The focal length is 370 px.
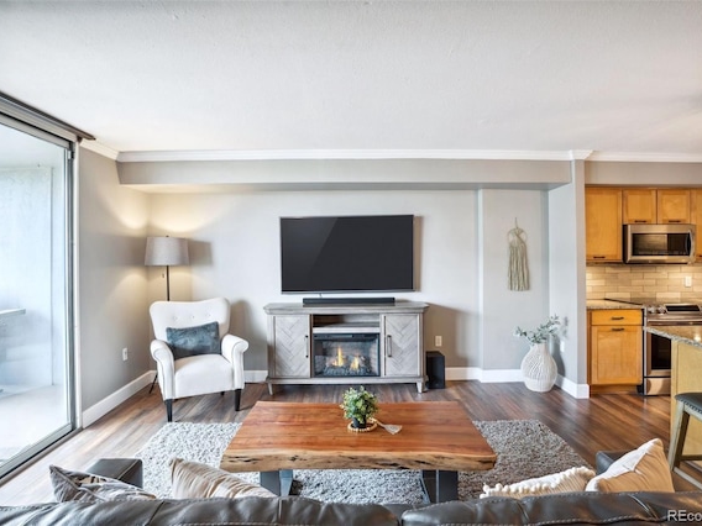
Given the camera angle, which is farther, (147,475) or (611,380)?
(611,380)

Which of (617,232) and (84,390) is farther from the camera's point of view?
(617,232)

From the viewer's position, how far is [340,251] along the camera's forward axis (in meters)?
4.06

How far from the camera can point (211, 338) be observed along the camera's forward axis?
3569mm

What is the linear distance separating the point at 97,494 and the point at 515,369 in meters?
4.03

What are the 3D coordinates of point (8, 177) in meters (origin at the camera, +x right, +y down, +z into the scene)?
(-2.36, -0.59, 2.55)

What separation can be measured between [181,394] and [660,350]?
4593mm

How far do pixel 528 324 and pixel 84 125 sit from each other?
4.54m

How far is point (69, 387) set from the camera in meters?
3.02

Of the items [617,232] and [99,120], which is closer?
[99,120]

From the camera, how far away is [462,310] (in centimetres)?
418

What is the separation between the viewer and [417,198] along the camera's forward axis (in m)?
4.16

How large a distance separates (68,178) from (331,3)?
2.71 metres

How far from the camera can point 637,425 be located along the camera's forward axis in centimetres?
304

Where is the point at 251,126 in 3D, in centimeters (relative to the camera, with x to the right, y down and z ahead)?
(-79, -108, 293)

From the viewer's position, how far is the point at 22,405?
268 centimetres

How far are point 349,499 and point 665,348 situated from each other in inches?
143

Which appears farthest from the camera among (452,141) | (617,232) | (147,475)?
(617,232)

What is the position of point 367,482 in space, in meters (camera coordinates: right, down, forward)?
(0.10, 1.32, 2.23)

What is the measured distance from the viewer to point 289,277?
4.08m

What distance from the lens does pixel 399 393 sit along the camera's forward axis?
12.2ft

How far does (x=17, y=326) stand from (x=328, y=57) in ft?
9.16

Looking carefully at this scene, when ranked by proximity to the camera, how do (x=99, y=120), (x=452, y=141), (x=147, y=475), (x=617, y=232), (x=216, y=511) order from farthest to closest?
(x=617, y=232) → (x=452, y=141) → (x=99, y=120) → (x=147, y=475) → (x=216, y=511)
